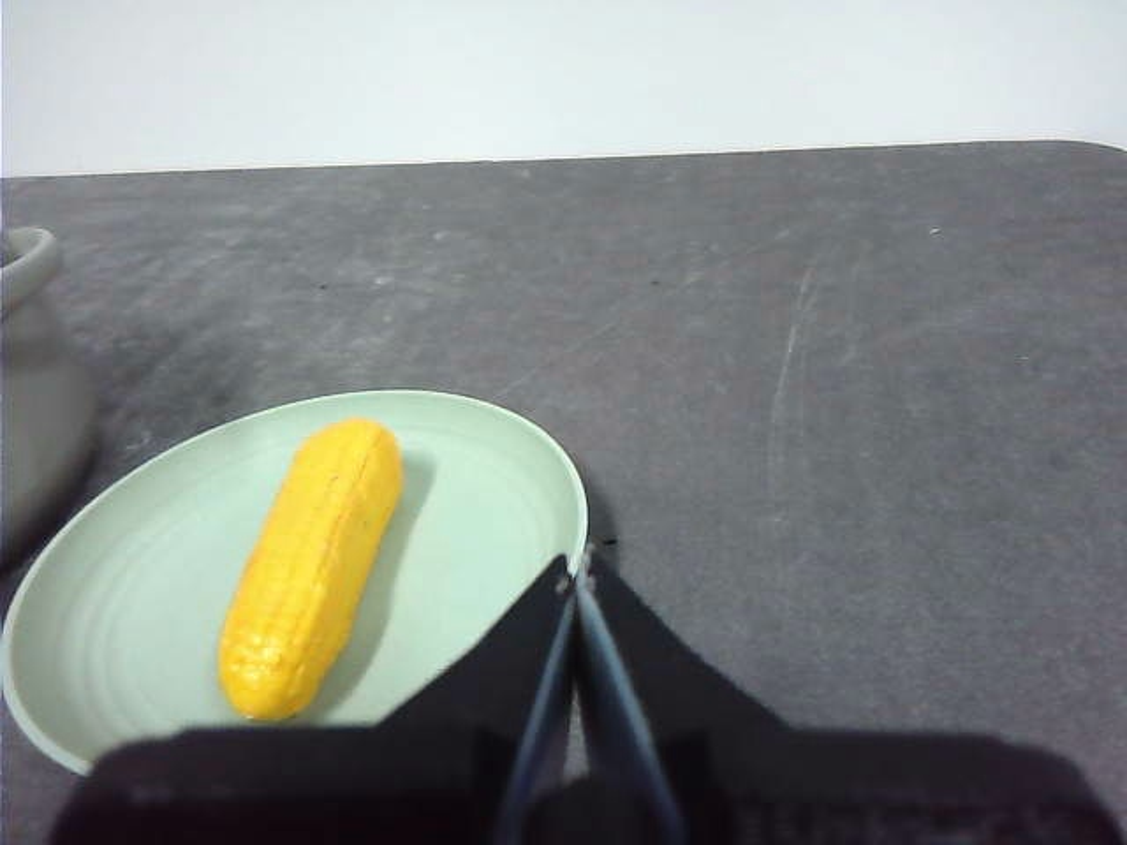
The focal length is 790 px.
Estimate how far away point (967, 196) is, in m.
0.599
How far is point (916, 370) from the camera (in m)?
0.400
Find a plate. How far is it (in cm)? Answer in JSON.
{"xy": [118, 608], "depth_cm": 29.3}
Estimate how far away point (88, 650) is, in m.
0.276
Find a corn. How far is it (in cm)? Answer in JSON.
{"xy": [287, 625], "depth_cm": 24.1}
